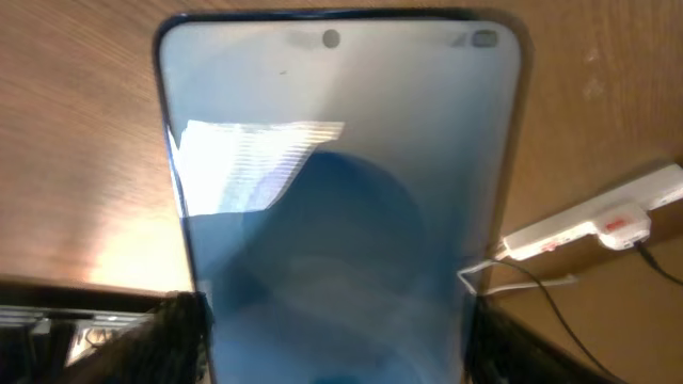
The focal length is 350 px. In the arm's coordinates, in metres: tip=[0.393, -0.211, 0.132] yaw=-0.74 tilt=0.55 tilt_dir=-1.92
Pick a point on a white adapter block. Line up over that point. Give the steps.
White adapter block: pixel (591, 218)
Where the gripper would land: (278, 34)
Gap right in the image ≈ 0.339 m
Gap up in the image ≈ -0.261 m
Image right, in the arm's axes = (cos(yaw), sin(yaw)) = (cos(-0.74), sin(-0.74)) = (0.738, -0.674)
Image up, in the arm's axes = (-sin(yaw), cos(yaw)) = (0.674, 0.738)
Move = gap right × image right + gap up × image up = 0.339 × (0.738, -0.674) + (-0.261) × (0.674, 0.738) = (0.074, -0.421) m
Goal = tip + move = (0.393, -0.211) + (0.074, -0.421) = (0.467, -0.632) m
Length of the move = √(0.074² + (-0.421)²) = 0.427 m
Lined up already (within 0.02 m)? 0.427 ≥ 0.02, so no
